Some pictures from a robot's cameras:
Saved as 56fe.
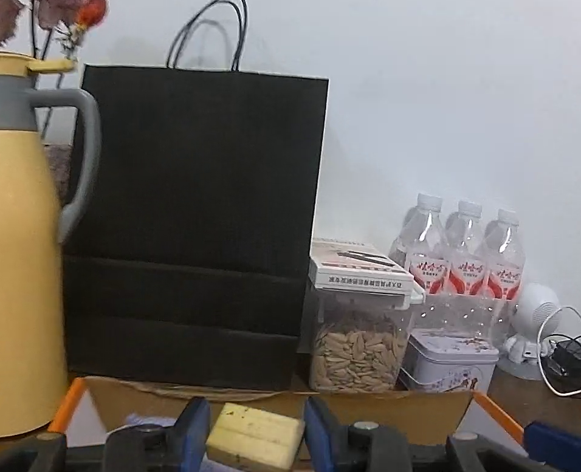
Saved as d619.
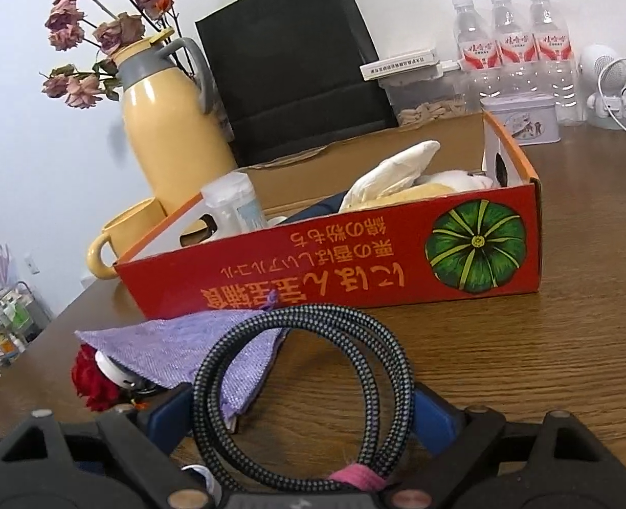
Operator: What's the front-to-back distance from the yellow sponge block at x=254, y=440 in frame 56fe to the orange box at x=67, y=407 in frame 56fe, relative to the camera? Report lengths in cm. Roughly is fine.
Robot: 13
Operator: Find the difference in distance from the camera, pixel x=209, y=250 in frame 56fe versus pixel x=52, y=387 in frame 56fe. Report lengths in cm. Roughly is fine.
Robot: 11
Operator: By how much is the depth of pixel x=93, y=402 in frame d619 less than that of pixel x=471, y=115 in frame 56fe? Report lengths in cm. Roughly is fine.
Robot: 35
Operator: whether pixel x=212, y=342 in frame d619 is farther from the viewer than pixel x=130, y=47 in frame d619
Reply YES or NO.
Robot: NO
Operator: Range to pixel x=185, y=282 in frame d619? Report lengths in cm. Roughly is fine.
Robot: 28
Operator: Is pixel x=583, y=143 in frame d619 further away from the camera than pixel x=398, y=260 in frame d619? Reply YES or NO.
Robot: YES
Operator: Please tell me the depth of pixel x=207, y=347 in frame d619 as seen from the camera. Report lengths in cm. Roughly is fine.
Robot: 25
